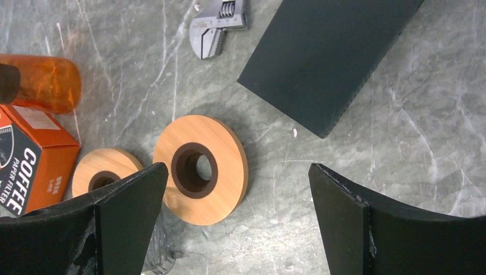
**State whether the orange coffee filter box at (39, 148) appears left or right of the gripper.**
left

**how much further does the gripper need to advance to be level with the orange coffee filter box
No need to be exact.**
5 inches

